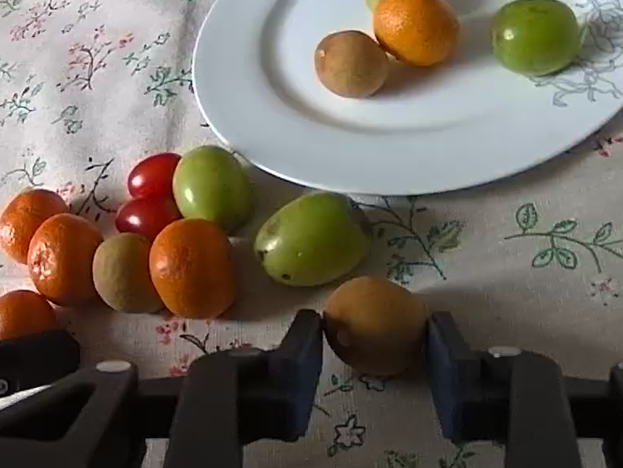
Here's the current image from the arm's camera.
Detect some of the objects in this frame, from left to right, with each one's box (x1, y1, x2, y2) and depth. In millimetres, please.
- small orange fruit: [28, 212, 103, 306]; 190 mm
- green oval fruit: [92, 233, 162, 313]; 185 mm
- red cherry tomato: [115, 197, 181, 241]; 208 mm
- red cherry tomato: [127, 152, 180, 198]; 220 mm
- small orange fruit: [149, 218, 235, 320]; 175 mm
- green oval fruit: [172, 146, 253, 233]; 202 mm
- green oval fruit: [254, 192, 371, 287]; 176 mm

